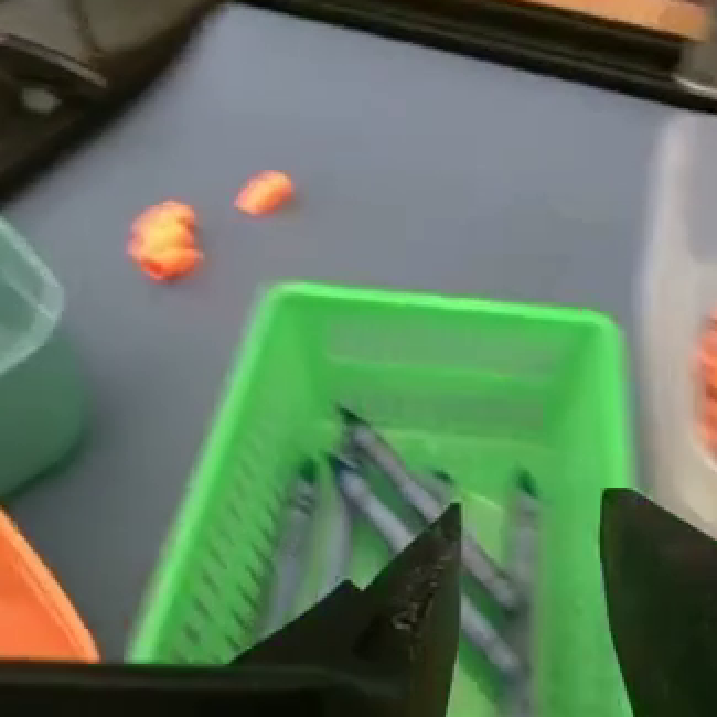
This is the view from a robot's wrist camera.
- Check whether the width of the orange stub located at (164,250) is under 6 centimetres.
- yep
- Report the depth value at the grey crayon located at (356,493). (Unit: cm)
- 23.1 centimetres
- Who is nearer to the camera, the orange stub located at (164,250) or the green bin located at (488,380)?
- the green bin
